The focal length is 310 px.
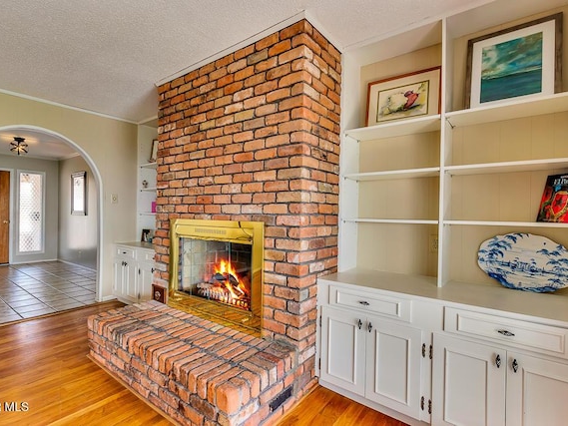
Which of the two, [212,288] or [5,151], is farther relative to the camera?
[5,151]

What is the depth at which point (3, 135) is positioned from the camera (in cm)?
478

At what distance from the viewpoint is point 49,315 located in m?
3.33

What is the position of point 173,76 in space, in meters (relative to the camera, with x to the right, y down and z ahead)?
(-1.02, -1.26, 2.79)

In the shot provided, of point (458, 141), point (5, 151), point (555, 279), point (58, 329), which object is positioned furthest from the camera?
point (5, 151)

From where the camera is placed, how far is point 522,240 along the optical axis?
1917 millimetres

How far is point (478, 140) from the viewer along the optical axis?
81.8 inches

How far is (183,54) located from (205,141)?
0.70 metres

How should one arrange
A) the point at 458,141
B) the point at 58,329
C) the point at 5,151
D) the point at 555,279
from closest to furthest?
the point at 555,279 < the point at 458,141 < the point at 58,329 < the point at 5,151

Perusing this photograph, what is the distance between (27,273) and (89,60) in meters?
4.87

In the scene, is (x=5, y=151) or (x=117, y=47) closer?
(x=117, y=47)

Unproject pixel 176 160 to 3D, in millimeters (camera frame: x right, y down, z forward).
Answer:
(-987, -482, 2763)

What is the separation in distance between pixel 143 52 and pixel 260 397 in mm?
2571

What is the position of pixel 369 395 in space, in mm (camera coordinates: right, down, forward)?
(524, 1120, 1885)

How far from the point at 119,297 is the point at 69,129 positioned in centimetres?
215

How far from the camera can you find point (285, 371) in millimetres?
1829

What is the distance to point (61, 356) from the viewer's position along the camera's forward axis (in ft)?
8.04

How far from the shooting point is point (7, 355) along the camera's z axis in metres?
2.43

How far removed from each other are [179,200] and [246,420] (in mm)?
1819

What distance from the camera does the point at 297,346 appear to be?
195 centimetres

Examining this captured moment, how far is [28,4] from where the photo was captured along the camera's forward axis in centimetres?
182

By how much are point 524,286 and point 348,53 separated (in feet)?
6.47

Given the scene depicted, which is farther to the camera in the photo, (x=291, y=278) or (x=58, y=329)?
(x=58, y=329)
